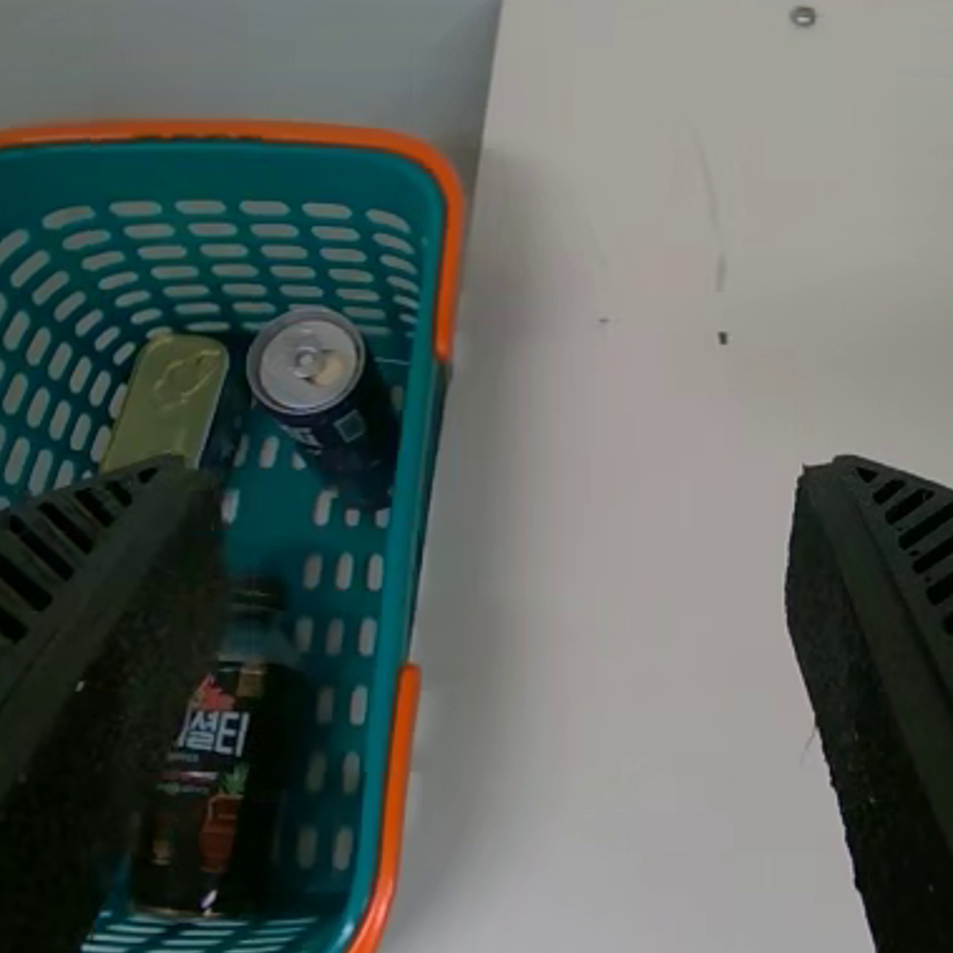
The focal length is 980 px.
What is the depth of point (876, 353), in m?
0.47
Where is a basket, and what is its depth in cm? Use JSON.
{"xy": [33, 252], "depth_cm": 51.8}
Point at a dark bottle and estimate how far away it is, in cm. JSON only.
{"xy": [202, 861], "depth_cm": 45.2}
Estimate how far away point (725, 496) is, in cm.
44.0
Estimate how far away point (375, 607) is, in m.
0.56
